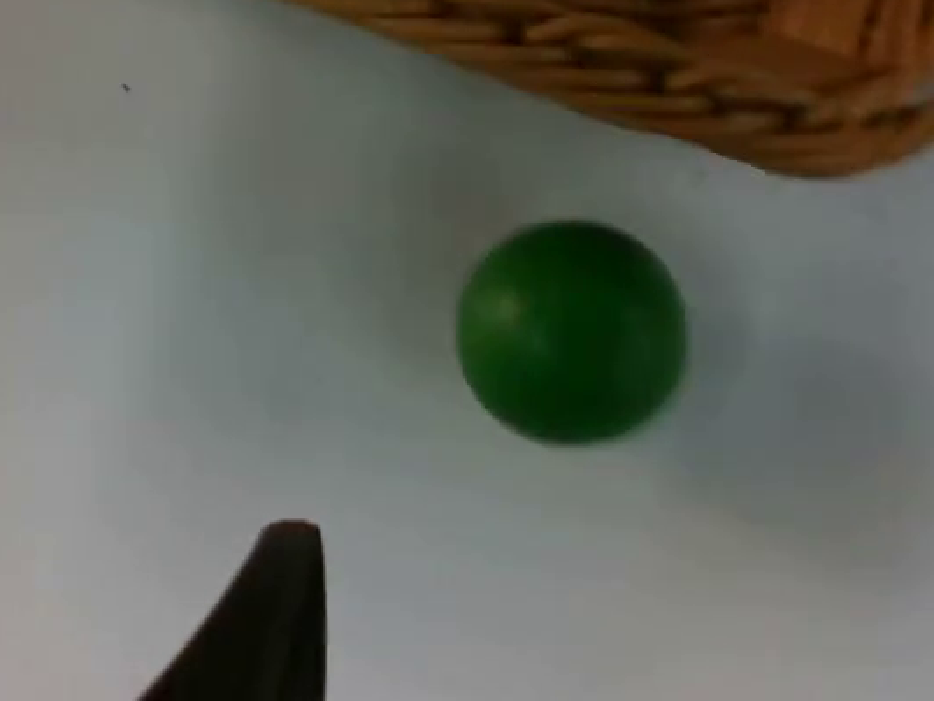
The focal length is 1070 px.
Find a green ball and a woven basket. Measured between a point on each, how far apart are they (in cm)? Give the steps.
Green ball: at (573, 331), depth ≈ 19.5 cm
Woven basket: at (736, 6), depth ≈ 22.4 cm
Offset across the image ≈ 7.7 cm
Depth offset = 22.4 - 19.5 = 2.9 cm
Straight-line distance = √(offset across the image² + depth offset²) = √(7.7² + 2.9²) = 8.2 cm
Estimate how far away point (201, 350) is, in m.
0.229
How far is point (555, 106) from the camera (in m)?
0.236
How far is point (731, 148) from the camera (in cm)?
17.4
